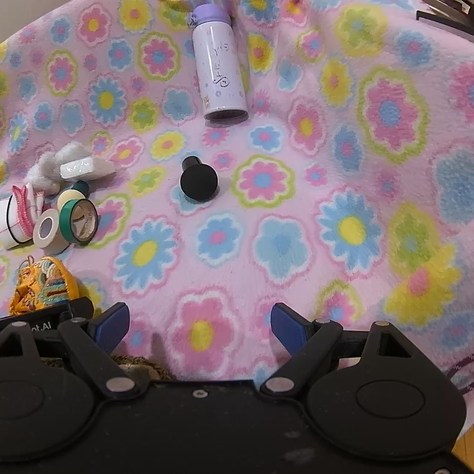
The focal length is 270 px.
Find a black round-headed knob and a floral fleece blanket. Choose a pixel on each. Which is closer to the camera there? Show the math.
Black round-headed knob: pixel (199, 181), depth ≈ 27.1 cm
Floral fleece blanket: pixel (347, 211), depth ≈ 22.2 cm
Comparison: 22.2 < 27.1
Closer to the camera: floral fleece blanket
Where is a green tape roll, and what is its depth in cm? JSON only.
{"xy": [78, 216], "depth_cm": 28.0}
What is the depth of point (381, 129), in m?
0.164
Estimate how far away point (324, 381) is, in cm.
5.5
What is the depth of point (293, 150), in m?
0.289
